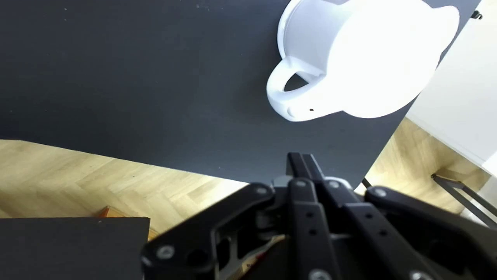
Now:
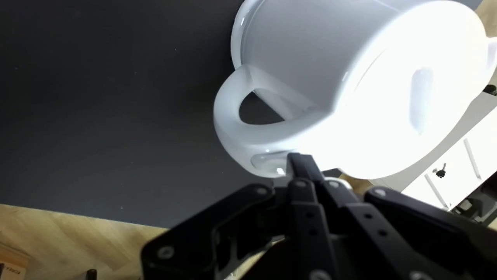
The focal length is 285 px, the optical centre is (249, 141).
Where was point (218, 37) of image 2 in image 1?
[268, 39]
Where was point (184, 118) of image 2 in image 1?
[252, 99]
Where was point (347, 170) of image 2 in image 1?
[350, 112]
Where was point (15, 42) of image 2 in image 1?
[154, 64]
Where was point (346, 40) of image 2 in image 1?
[331, 30]
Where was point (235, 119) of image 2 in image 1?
[279, 90]
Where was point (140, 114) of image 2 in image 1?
[223, 99]
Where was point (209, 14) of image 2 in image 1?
[260, 26]
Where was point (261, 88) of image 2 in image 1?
[299, 71]
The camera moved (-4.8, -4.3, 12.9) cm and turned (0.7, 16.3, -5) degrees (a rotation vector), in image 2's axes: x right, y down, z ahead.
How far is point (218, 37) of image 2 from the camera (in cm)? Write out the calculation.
Same point in image 1: (268, 39)
Lens distortion: small
With the camera's turn undone = (268, 39) rotated by (-0.7, -16.3, 5) degrees = (195, 40)
Disparity in x = 195 - 218 = -23 px
Pixels from centre = 195 - 249 = -54 px
Depth = (focal length · move right - pixels from centre · move ahead) / disparity = (285 · (-4.8) - (-54) · 12.9) / (-23) = (-1368 - (-696.6)) / (-23) = -671.4 / (-23) = 29.2 cm
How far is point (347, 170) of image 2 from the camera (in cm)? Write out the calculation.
Same point in image 1: (350, 112)
Lens distortion: small
With the camera's turn undone = (350, 112) rotated by (-0.7, -16.3, 5) degrees = (267, 122)
Disparity in x = 267 - 347 = -80 px
Pixels from centre = 267 - 249 = 18 px
Depth = (focal length · move right - pixels from centre · move ahead) / disparity = (285 · (-4.8) - 18 · 12.9) / (-80) = (-1368 - 232.2) / (-80) = -1600.2 / (-80) = 20.0 cm
